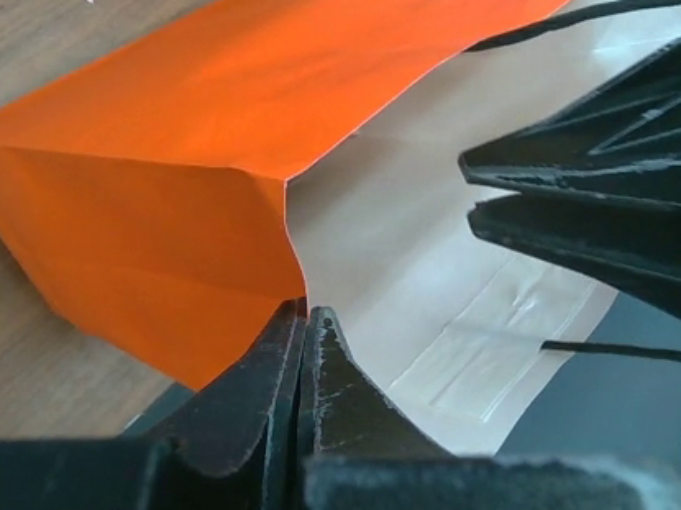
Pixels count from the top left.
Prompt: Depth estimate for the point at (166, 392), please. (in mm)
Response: Roughly 398 mm.

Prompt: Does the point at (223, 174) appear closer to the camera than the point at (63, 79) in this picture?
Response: Yep.

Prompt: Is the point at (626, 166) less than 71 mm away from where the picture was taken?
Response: Nope.

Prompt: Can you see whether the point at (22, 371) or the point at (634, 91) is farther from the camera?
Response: The point at (22, 371).

